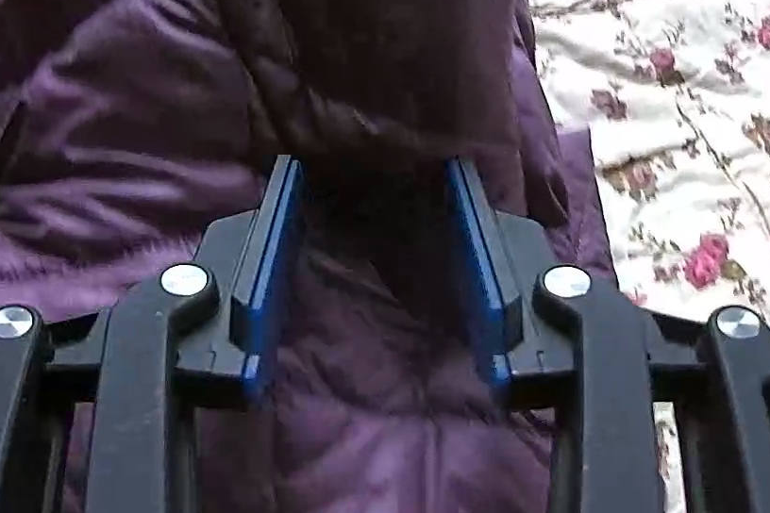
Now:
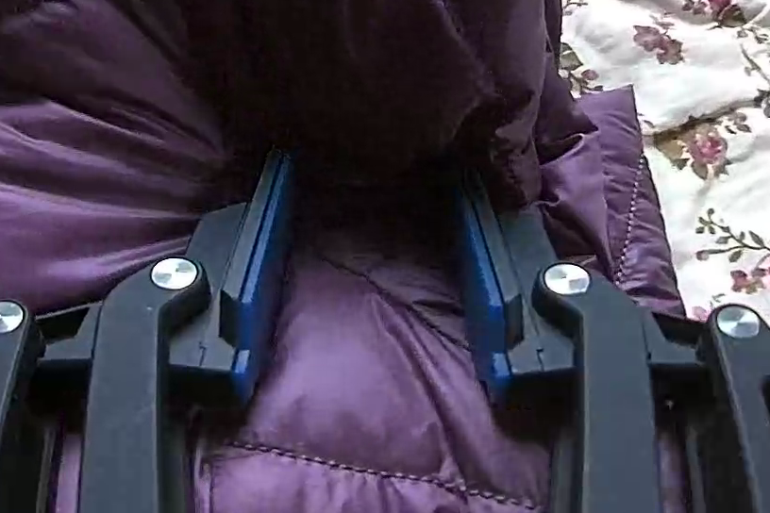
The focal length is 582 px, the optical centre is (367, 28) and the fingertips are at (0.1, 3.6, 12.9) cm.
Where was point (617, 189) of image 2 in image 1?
[579, 198]
